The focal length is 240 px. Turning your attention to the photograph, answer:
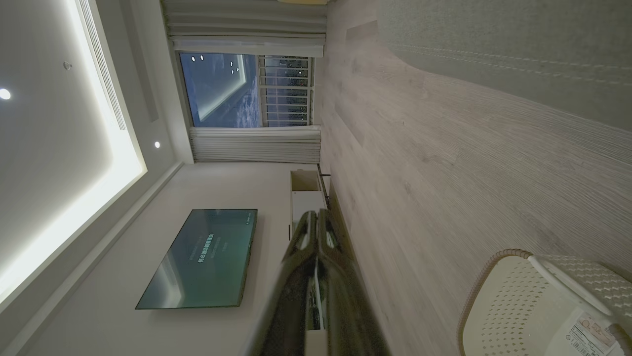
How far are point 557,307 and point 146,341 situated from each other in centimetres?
204.8

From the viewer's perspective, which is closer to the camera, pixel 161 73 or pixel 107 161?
pixel 107 161

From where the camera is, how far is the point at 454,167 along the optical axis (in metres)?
0.736

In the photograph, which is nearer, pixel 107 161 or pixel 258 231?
pixel 258 231

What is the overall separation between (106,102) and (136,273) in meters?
2.194

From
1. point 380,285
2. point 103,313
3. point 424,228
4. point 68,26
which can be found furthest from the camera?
point 68,26

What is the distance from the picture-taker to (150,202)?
3.000m

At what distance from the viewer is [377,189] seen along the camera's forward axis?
55.36 inches

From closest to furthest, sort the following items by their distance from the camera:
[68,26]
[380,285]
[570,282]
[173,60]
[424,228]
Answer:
1. [570,282]
2. [424,228]
3. [380,285]
4. [68,26]
5. [173,60]

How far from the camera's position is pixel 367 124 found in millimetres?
1577

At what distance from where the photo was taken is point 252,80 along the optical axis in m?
3.717

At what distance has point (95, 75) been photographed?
2764 millimetres

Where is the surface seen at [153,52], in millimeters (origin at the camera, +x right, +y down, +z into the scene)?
(-2179, -1693, 3236)

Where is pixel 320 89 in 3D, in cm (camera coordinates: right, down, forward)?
(7.9, -134.3, 371.8)

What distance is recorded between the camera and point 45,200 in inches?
86.42

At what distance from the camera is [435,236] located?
2.756 feet

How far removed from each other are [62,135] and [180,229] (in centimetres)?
154.7

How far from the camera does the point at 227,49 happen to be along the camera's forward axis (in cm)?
329.3

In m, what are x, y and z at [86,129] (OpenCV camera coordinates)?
(-2.570, -0.550, 2.683)

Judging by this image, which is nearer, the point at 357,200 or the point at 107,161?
the point at 357,200

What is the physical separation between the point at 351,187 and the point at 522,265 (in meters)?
1.602

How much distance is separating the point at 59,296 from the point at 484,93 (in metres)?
2.987

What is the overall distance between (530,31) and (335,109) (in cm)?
265.3
